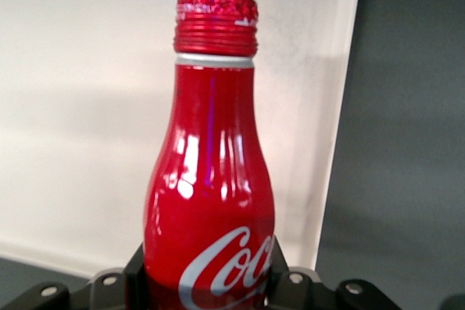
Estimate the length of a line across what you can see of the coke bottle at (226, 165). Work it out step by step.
Physical size ≈ 3.9 cm
Opposite edges: (156, 165), (266, 165)
Apparent size = 266 - 156 = 110 px
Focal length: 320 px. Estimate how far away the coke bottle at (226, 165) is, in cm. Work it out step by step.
Depth = focal length × physical size / apparent size = 320 × 3.9 / 110 = 11.3 cm
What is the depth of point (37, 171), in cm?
26.4
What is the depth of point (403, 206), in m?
0.206
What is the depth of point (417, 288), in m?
0.215
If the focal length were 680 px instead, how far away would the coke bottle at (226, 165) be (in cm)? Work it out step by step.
Depth = focal length × physical size / apparent size = 680 × 3.9 / 110 = 24.1 cm
